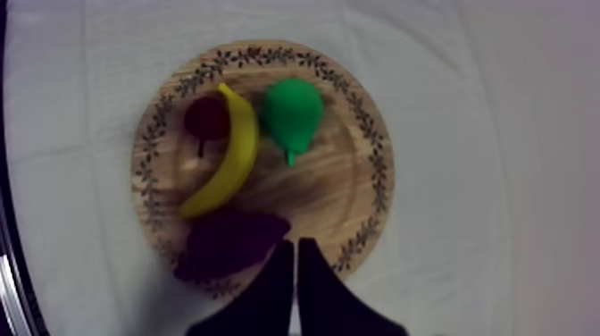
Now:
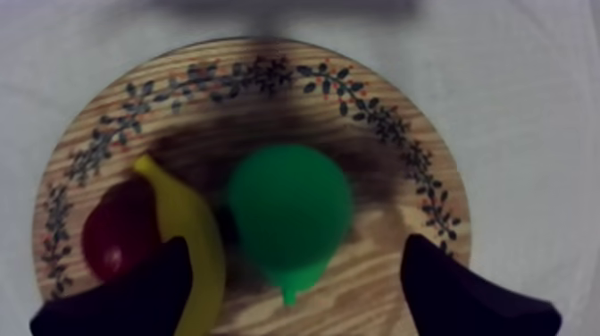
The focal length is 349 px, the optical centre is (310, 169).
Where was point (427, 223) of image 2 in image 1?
[364, 136]
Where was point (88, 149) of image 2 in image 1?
[191, 78]
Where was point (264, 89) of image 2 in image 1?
[281, 61]
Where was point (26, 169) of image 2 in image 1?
[145, 86]
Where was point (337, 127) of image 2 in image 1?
[314, 81]
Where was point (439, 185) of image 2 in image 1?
[368, 116]
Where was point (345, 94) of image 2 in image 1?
[318, 67]
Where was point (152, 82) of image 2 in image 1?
[230, 52]
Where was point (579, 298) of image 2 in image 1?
[498, 231]
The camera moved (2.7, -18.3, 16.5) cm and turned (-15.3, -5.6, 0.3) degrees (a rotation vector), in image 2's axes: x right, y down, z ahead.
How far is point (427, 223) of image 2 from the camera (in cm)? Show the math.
In image 1: (364, 136)
Lens distortion: too large to triangulate
Depth ≈ 21.7 cm
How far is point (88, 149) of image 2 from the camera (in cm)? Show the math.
In image 1: (191, 78)
Lens distortion: too large to triangulate
Depth ≈ 16.8 cm
